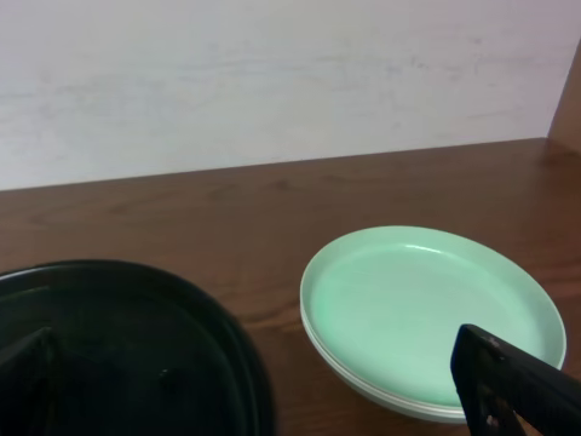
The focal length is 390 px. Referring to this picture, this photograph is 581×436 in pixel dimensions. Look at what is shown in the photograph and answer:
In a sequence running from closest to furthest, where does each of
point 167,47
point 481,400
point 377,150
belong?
point 481,400 < point 167,47 < point 377,150

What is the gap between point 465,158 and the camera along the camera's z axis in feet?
2.092

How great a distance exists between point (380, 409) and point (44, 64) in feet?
1.818

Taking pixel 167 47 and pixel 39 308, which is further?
pixel 167 47

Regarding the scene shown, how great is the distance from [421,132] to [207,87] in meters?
0.349

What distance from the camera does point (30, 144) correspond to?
1.753 feet

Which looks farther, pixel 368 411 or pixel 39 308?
pixel 39 308

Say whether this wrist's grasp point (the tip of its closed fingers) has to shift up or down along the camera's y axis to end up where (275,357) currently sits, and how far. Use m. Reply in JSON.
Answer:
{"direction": "down", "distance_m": 0.073}

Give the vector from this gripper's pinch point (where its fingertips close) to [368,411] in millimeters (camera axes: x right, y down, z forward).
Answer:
(61, 94, 172)

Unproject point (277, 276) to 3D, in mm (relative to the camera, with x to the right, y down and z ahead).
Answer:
(-13, 58, 388)

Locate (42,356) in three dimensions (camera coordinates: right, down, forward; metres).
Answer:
(-0.056, 0.032, 0.084)

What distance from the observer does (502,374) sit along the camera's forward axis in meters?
0.074

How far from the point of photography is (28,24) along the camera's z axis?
0.461 m

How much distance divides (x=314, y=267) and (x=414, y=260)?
100mm

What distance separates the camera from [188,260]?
410 millimetres

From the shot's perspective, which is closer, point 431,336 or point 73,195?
point 431,336

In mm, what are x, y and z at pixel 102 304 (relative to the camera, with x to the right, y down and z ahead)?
(-173, 80, 345)

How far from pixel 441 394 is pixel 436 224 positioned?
0.235 m

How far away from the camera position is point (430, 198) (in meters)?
0.527

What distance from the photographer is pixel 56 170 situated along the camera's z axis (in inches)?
22.09

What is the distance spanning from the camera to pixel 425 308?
1.123 ft

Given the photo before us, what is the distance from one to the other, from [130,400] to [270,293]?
5.89 inches

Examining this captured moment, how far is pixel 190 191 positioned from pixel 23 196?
0.828ft

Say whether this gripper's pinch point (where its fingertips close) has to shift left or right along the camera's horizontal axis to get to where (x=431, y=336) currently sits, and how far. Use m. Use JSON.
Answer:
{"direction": "right", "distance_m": 0.119}

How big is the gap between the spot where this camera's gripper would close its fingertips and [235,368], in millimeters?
204

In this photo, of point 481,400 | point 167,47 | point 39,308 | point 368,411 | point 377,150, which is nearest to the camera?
point 481,400

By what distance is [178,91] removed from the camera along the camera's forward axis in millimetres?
541
